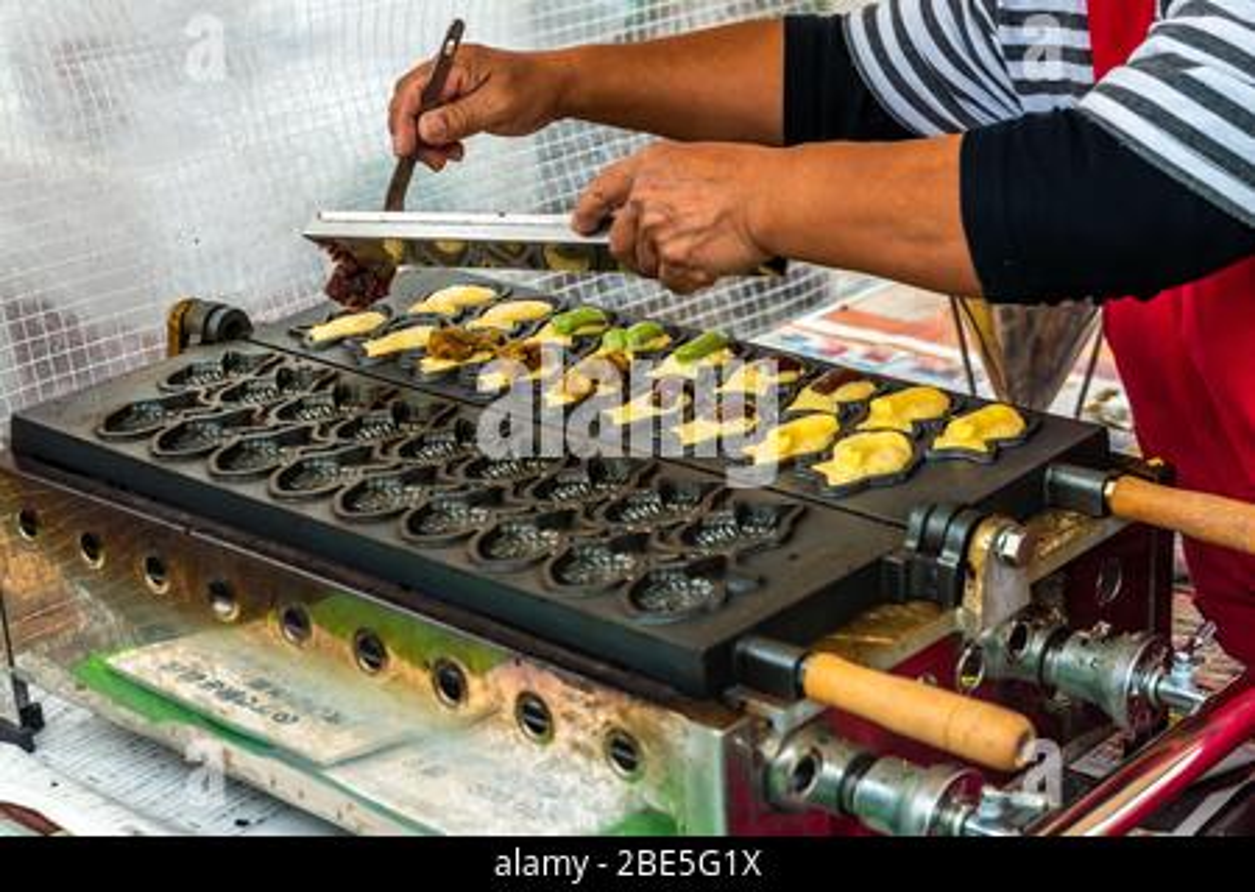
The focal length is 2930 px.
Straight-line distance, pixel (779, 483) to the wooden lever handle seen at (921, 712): thirty-one centimetres.
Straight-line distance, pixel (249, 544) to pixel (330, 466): nine centimetres.
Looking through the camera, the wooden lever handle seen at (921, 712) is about one hundred fifty-three centimetres away.
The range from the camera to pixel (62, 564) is one hundred ninety-two centimetres.
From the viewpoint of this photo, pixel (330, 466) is one hundred eighty-six centimetres away.
